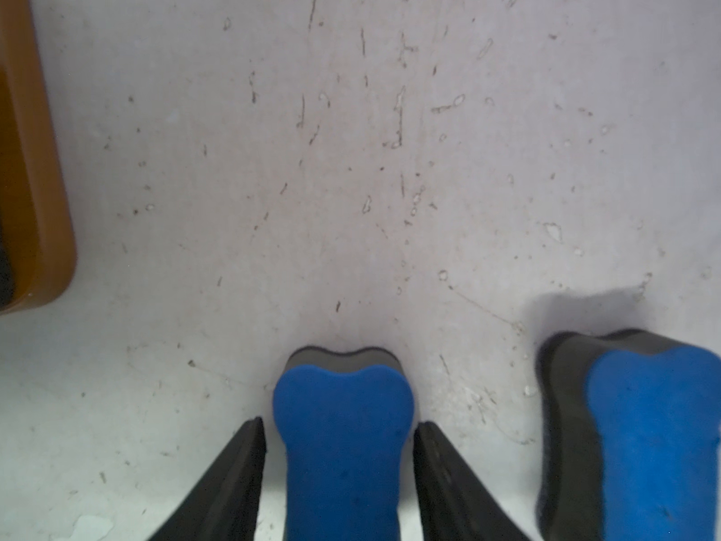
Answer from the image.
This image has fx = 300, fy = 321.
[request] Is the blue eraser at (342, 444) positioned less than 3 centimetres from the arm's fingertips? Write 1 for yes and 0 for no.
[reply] 1
